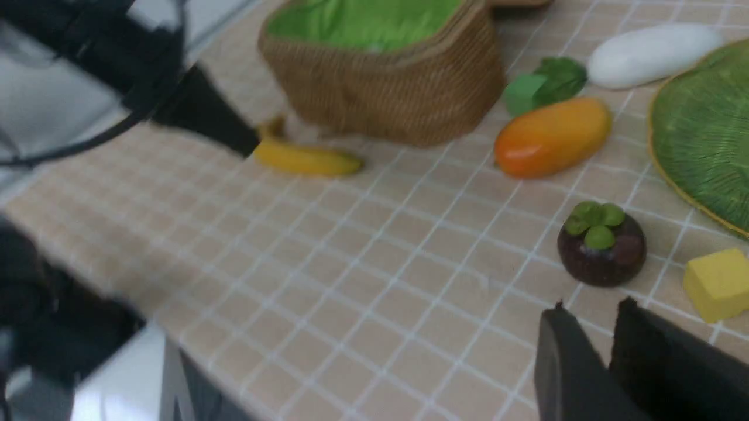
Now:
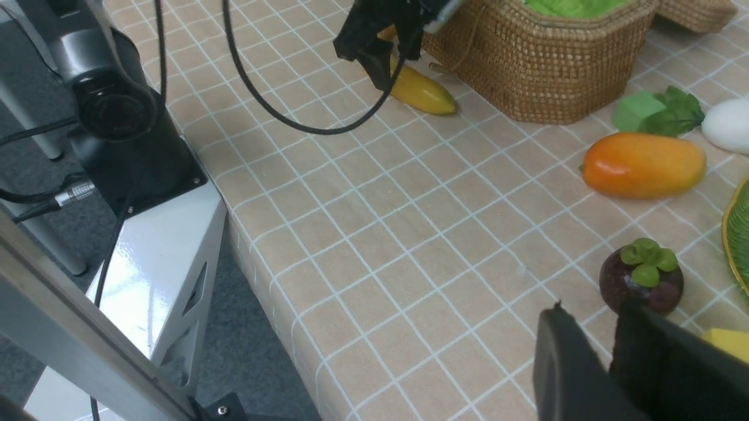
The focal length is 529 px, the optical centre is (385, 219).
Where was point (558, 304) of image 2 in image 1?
[532, 299]
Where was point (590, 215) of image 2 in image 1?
[526, 203]
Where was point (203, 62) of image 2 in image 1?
[106, 222]
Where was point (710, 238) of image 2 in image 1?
[649, 174]
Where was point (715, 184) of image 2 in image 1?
[629, 122]
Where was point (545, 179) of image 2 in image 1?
[472, 188]
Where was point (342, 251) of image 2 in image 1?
[301, 336]
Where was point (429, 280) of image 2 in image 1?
[399, 329]
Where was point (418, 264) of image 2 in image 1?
[383, 320]
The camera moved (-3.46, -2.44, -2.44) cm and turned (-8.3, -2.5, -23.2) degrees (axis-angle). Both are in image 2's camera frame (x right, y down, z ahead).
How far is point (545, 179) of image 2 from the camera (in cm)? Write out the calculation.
In image 1: (472, 188)
Lens distortion: small
Without the rotation = (472, 188) rotated by (8.3, 2.5, 23.2) degrees = (518, 154)
Parallax in x = 518 − 545 = -27 px
Pixels from centre = 518 − 385 = 133 px
Depth = (focal length × move right − pixels from centre × move ahead) / parallax = (529 × (-3.46) − 133 × (-2.44)) / (-27) = (-1830.34 − (-324.52)) / (-27) = -1505.82 / (-27) = 55.8 cm
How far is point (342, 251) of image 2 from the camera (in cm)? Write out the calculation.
In image 1: (301, 336)
Lens distortion: small
Without the rotation = (301, 336) rotated by (8.3, 2.5, 23.2) degrees = (302, 222)
Parallax in x = 302 − 342 = -40 px
Pixels from centre = 302 − 385 = -83 px
Depth = (focal length × move right − pixels from centre × move ahead) / parallax = (529 × (-3.46) − (-83) × (-2.44)) / (-40) = (-1830.34 − 202.52) / (-40) = -2032.86 / (-40) = 50.8 cm
